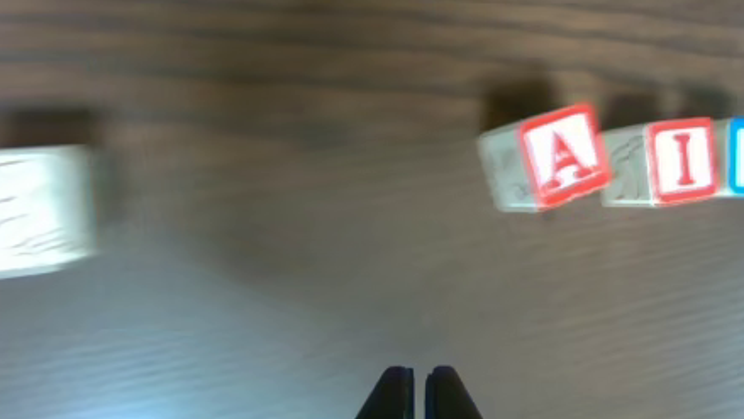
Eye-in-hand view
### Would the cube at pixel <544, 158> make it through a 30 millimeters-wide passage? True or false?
false

